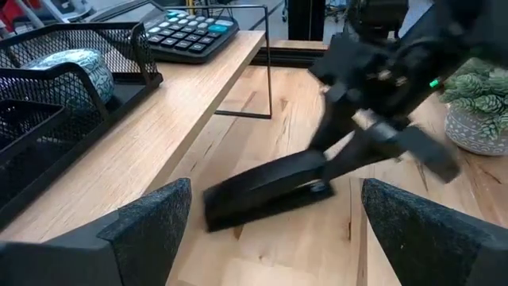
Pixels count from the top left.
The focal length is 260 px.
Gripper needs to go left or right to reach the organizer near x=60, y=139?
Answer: Left
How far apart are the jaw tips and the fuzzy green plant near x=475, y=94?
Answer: 35.0cm
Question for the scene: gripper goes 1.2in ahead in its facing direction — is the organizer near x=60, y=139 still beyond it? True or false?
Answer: True
